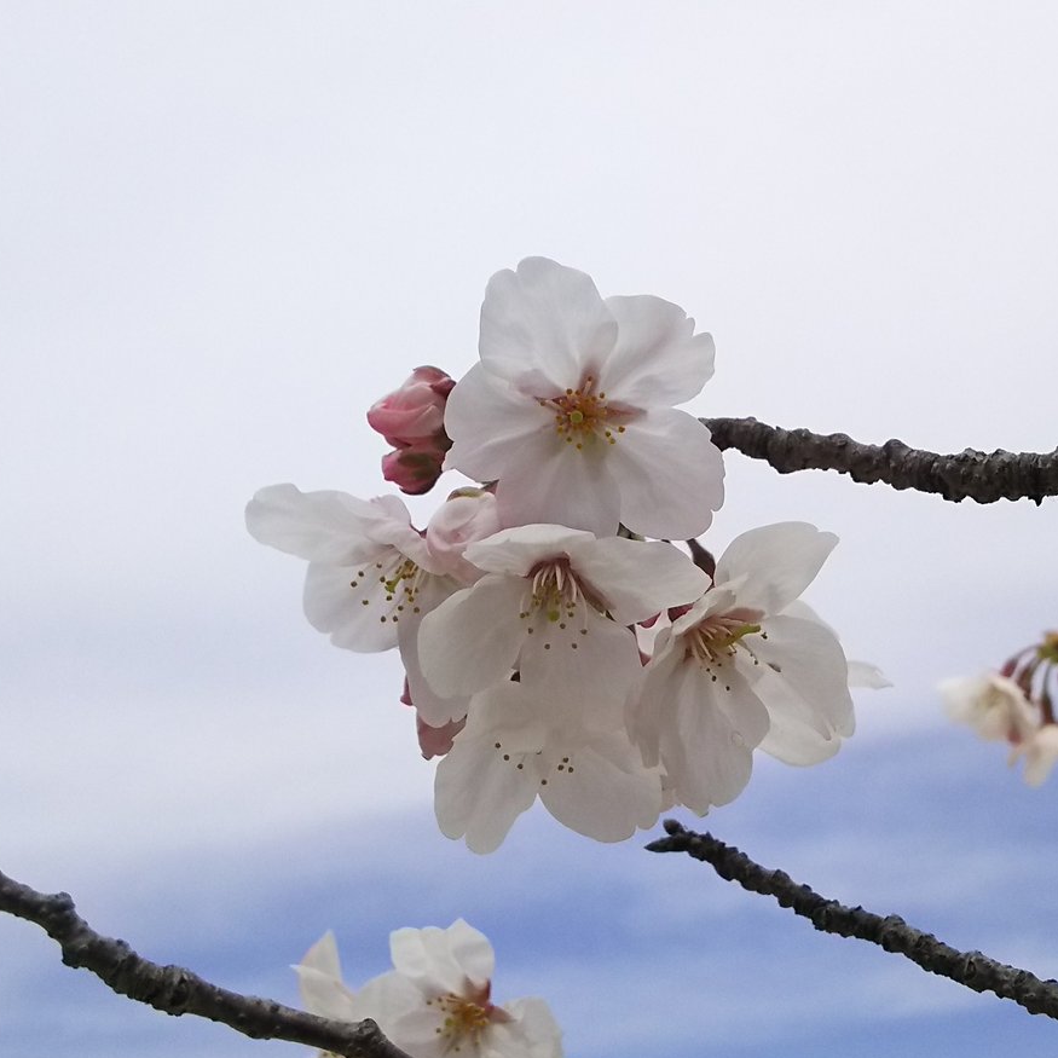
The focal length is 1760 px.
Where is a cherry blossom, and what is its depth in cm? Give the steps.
Pixel: (555, 613)
Edges: (418, 651), (701, 571)
Size in the image = √((701 - 418)² + (651 - 571)²) = 294 px
Physical size ≈ 3.8 cm
Depth = focal length · physical size / size in the image = 1760 · 3.8 / 294 = 22.7 cm
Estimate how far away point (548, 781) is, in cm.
24.6
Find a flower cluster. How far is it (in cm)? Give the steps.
Pixel: (570, 576)
Edges: (432, 368), (709, 809)
Size in the image = √((709 - 432)² + (809 - 368)²) = 521 px
Physical size ≈ 7.0 cm
Depth = focal length · physical size / size in the image = 1760 · 7.0 / 521 = 23.6 cm
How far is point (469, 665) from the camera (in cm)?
23.2
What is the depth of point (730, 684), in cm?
24.6
